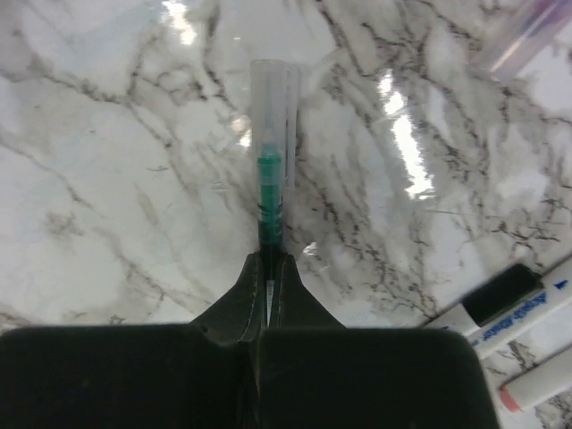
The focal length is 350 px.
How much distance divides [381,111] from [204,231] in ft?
0.28

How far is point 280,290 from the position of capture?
0.334ft

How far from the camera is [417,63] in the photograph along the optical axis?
10.9 cm

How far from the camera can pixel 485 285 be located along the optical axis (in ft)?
0.50

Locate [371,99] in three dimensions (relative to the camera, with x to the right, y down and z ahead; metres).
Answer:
(0.027, -0.039, 0.116)

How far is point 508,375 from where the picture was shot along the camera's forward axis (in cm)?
18.2

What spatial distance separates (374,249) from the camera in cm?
14.7

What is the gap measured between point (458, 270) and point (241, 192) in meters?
0.10

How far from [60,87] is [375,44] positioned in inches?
4.24

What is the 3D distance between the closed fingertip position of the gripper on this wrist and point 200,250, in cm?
3.3

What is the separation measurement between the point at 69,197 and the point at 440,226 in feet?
0.50

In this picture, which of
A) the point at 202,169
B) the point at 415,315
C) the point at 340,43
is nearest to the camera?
the point at 340,43

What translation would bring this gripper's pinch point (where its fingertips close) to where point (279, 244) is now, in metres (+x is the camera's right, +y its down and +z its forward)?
(0.002, -0.008, -0.008)

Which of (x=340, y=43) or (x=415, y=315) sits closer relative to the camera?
(x=340, y=43)

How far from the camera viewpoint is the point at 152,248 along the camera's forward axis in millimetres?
155

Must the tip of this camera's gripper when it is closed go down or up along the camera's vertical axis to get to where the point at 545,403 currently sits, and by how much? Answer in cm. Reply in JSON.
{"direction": "down", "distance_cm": 8.4}

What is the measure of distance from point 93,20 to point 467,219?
0.15m

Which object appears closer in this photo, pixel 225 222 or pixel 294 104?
pixel 294 104

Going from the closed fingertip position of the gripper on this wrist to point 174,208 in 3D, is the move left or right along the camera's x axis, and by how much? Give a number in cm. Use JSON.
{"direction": "left", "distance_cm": 4.0}

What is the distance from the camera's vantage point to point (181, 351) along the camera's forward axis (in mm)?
36

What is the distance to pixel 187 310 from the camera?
6.84 inches

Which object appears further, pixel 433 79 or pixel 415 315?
pixel 415 315

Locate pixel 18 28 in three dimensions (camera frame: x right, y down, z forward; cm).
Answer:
(-8.7, -6.1, 11.2)

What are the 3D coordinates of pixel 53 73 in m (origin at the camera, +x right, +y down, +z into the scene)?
(-0.081, -0.049, 0.119)

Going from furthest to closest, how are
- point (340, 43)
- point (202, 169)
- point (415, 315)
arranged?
point (415, 315), point (202, 169), point (340, 43)

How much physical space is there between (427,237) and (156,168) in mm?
111

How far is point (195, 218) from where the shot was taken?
0.477 feet
